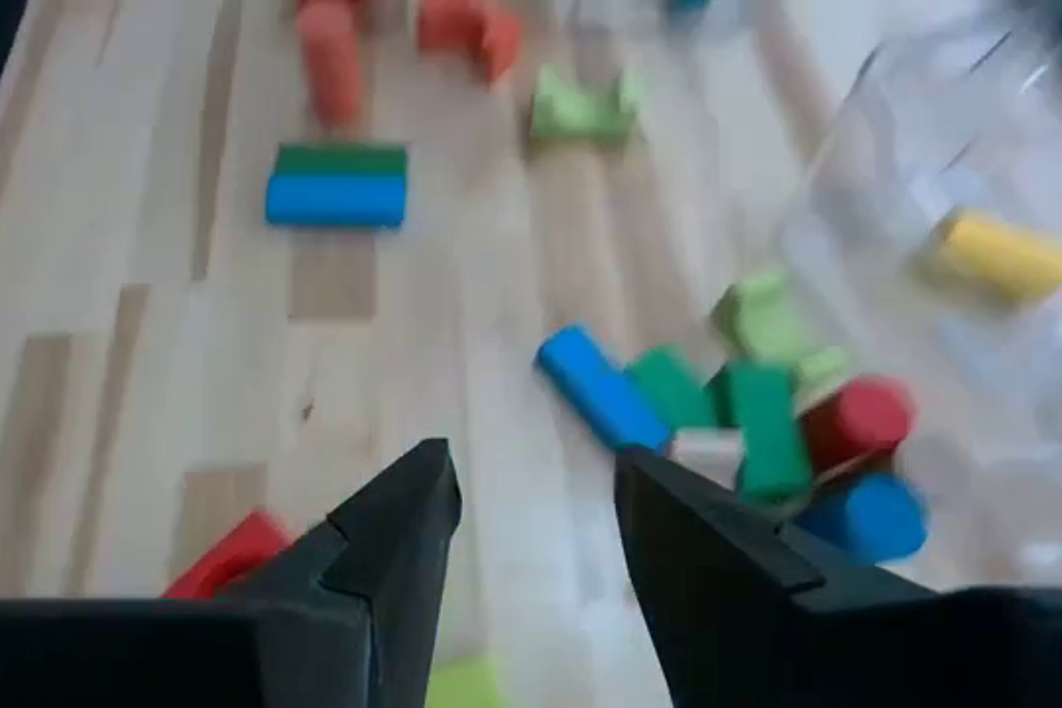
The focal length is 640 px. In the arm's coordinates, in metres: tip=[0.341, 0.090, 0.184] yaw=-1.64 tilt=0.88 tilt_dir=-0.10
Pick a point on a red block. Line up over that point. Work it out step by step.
Red block: pixel (856, 425)
Spot straight below the gripper: (489, 616)
Gap right in the picture ≈ 0.146 m
Gap up in the picture ≈ 0.064 m
Picture right, in the arm's axes = (cos(yaw), sin(yaw)) = (cos(-1.64), sin(-1.64)) = (-0.069, -0.998)
Picture up, in the arm's axes = (-sin(yaw), cos(yaw)) = (0.998, -0.069)
Move = gap right * picture right + gap up * picture up = 0.146 * (-0.069, -0.998) + 0.064 * (0.998, -0.069) = (0.054, -0.150) m
New position = tip + move = (0.341, 0.090) + (0.054, -0.150) = (0.395, -0.060) m
Length of the move = sqrt(0.054^2 + (-0.150)^2) = 0.159 m
Lined up to begin with (within 0.02 m)? 0.159 >= 0.02, so no
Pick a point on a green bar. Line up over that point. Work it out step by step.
Green bar: pixel (333, 158)
Spot straight below the gripper: (489, 616)
Gap right in the picture ≈ -0.089 m
Gap up in the picture ≈ 0.239 m
Picture right, in the arm's axes = (cos(yaw), sin(yaw)) = (cos(-1.64), sin(-1.64)) = (-0.069, -0.998)
Picture up, in the arm's axes = (-sin(yaw), cos(yaw)) = (0.998, -0.069)
Move = gap right * picture right + gap up * picture up = -0.089 * (-0.069, -0.998) + 0.239 * (0.998, -0.069) = (0.245, 0.072) m
New position = tip + move = (0.341, 0.090) + (0.245, 0.072) = (0.586, 0.162) m
Length of the move = sqrt(0.245^2 + 0.072^2) = 0.255 m
Lined up to begin with (within 0.02 m)? 0.255 >= 0.02, so no
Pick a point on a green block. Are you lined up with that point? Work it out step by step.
Green block: pixel (659, 372)
Spot straight below the gripper: (489, 616)
Gap right in the picture ≈ 0.084 m
Gap up in the picture ≈ 0.109 m
Picture right, in the arm's axes = (cos(yaw), sin(yaw)) = (cos(-1.64), sin(-1.64)) = (-0.069, -0.998)
Picture up, in the arm's axes = (-sin(yaw), cos(yaw)) = (0.998, -0.069)
Move = gap right * picture right + gap up * picture up = 0.084 * (-0.069, -0.998) + 0.109 * (0.998, -0.069) = (0.103, -0.091) m
New position = tip + move = (0.341, 0.090) + (0.103, -0.091) = (0.444, -0.001) m
Length of the move = sqrt(0.103^2 + (-0.091)^2) = 0.137 m
Lined up (within 0.02 m)? 0.137 >= 0.02, so no
